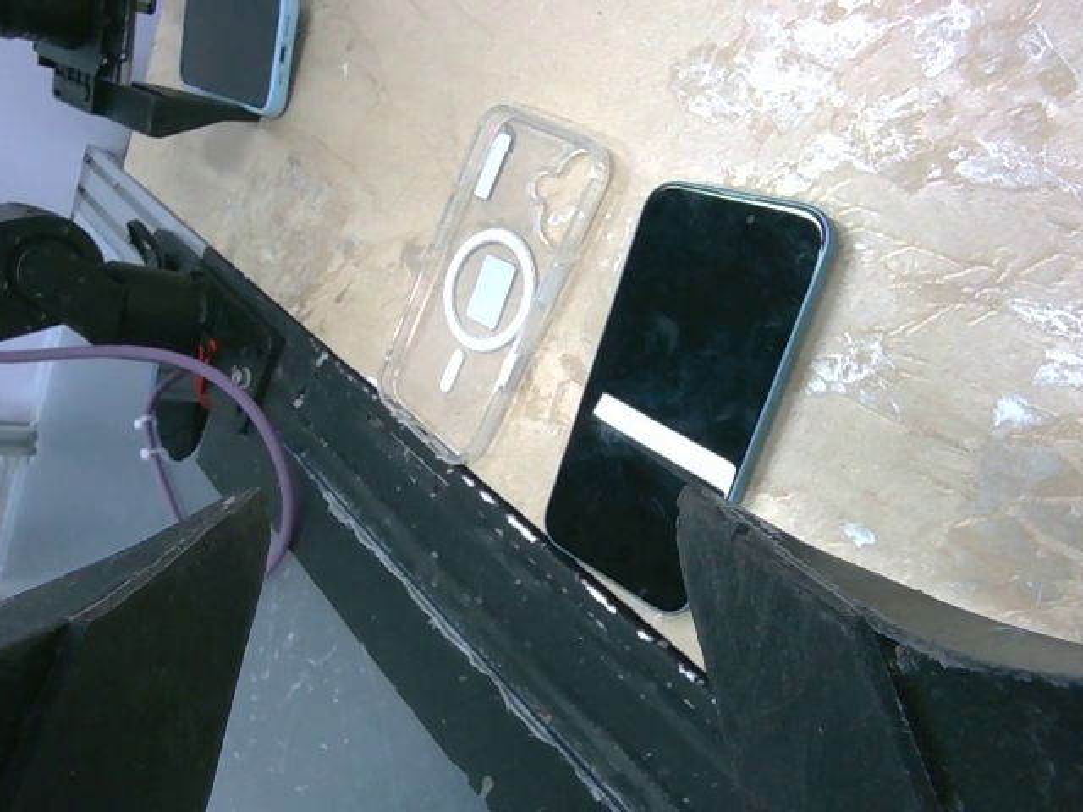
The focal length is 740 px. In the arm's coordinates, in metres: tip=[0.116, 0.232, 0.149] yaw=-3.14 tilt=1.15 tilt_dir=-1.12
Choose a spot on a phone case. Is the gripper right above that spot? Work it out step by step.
Phone case: pixel (532, 181)
Spot straight below the gripper: (750, 541)
Offset right in the image ≈ -0.083 m
Offset up in the image ≈ 0.153 m
Image right, in the arm's axes = (cos(yaw), sin(yaw)) = (cos(-3.14), sin(-3.14)) = (-1.000, -0.002)
Image up, in the arm's axes = (-sin(yaw), cos(yaw)) = (0.002, -1.000)
Move = offset right × image right + offset up × image up = -0.083 × (-1.000, -0.002) + 0.153 × (0.002, -1.000) = (0.083, -0.153) m
New position = tip + move = (0.116, 0.232) + (0.083, -0.153) = (0.199, 0.079) m
Distance to move = √(0.083² + (-0.153)²) = 0.174 m
Lined up (within 0.02 m)? 0.174 ≥ 0.02, so no
